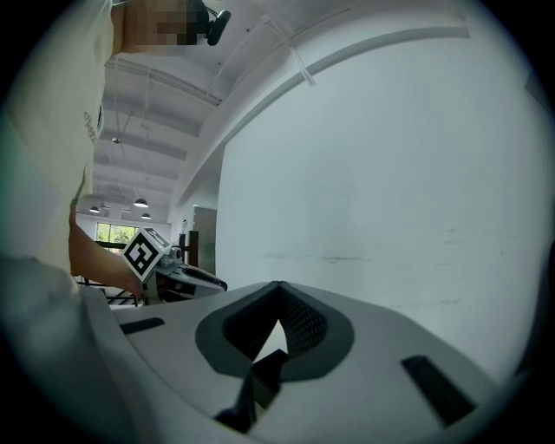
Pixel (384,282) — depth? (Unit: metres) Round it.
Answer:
Its depth is about 0.3 m.
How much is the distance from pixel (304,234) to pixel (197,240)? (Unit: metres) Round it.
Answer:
About 2.0 m apart.
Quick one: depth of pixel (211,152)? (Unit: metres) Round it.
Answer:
The depth is 1.4 m.
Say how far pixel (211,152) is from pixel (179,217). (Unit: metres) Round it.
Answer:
Just about 3.7 m.
